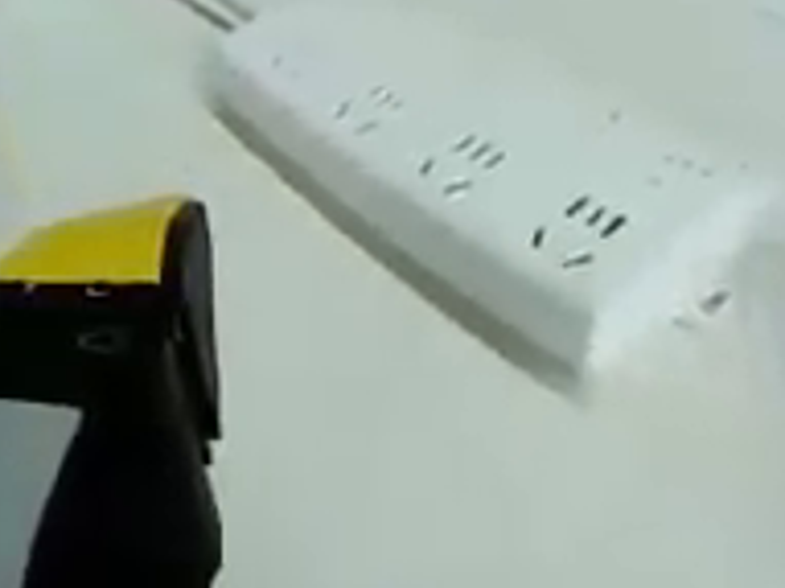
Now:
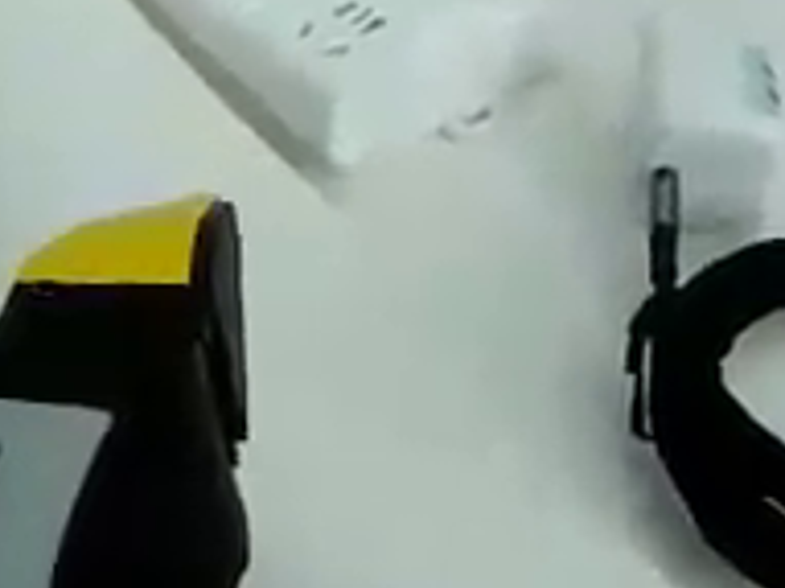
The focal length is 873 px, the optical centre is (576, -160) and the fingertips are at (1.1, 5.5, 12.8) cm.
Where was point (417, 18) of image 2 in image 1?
[654, 212]
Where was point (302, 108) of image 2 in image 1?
[544, 320]
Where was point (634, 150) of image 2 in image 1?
out of view
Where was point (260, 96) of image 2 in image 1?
[485, 304]
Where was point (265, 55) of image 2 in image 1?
[491, 262]
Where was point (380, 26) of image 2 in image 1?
[620, 226]
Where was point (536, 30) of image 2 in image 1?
[772, 214]
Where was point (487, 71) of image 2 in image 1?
[724, 258]
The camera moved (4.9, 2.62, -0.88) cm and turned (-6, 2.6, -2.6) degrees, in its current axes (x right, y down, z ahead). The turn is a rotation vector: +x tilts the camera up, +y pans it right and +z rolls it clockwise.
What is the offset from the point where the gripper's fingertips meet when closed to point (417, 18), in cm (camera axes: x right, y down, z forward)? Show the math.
Same point in image 1: (654, 212)
Lens distortion: large, but it has little effect on this depth
Without the rotation = (654, 212) rotated by (6, -2.6, 2.6) degrees = (598, 110)
Shift in x = 598 - 417 = 181 px
Pixels from centre = 598 - 576 = 22 px
Depth = (focal length * move right - pixels from centre * move ahead) / shift = (873 * 4.9 - 22 * (-0.88)) / 181 = (4277.7 - (-19.36)) / 181 = 4297.06 / 181 = 23.7 cm
Right of the camera: about -4.4 cm
Down from the camera: about 5.0 cm
From the fingertips = (right, down, depth) - fingertips = (-4.4, 5.0, 23.7) - (1.1, 5.5, 12.8) = (-5.5, -0.5, 10.9) cm
Between the fingers? no
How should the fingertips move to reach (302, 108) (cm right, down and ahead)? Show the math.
Same point in image 1: (544, 320)
Lens distortion: too large to triangulate
Depth by eye: about 21.3 cm
Right of the camera: about -7.2 cm
Down from the camera: about 7.0 cm
From the fingertips = (right, down, depth) - fingertips = (-7.2, 7.0, 21.3) - (1.1, 5.5, 12.8) = (-8.3, 1.5, 8.5) cm
Between the fingers? no
